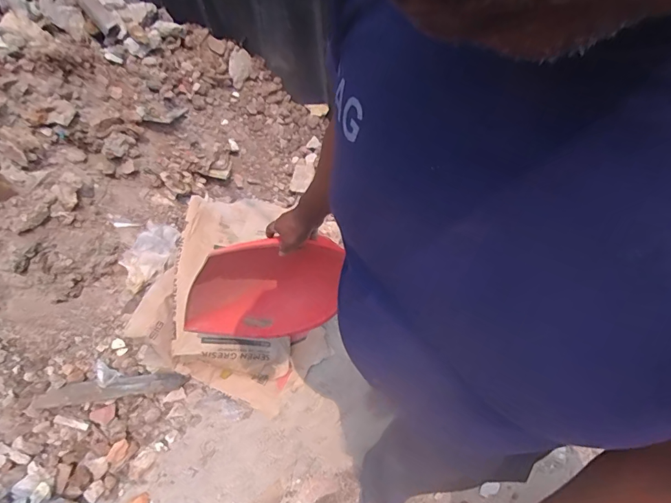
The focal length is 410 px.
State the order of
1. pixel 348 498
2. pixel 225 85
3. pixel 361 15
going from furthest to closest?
pixel 225 85 → pixel 348 498 → pixel 361 15

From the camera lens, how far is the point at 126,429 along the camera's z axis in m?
1.351

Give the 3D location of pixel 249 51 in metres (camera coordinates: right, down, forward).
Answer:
(-0.376, -0.879, 1.794)

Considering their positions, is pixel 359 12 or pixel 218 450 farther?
pixel 218 450

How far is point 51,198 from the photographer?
4.156 ft

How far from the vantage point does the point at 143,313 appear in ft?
4.395

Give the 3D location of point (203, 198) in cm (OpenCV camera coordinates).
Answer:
(-49.4, -19.6, 152.8)

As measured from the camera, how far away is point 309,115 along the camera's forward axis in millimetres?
1919

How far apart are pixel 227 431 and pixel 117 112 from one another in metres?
1.182

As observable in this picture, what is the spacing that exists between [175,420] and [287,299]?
2.053 feet

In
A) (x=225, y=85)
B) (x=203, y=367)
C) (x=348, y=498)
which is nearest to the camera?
(x=348, y=498)

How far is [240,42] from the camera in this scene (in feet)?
5.843

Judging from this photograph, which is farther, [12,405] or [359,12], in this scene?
[12,405]

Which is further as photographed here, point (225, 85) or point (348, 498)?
point (225, 85)

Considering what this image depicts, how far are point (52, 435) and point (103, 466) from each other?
188 millimetres

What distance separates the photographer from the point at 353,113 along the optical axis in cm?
29.0

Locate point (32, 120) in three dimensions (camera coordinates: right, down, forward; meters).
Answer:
(-0.960, -0.414, 1.305)

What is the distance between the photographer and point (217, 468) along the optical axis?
132.9cm

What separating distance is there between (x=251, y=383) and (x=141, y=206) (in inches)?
30.02

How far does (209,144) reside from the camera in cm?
162.4

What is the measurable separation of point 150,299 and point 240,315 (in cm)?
39.3

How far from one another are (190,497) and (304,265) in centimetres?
85.2

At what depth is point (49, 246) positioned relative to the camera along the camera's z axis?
1281 millimetres
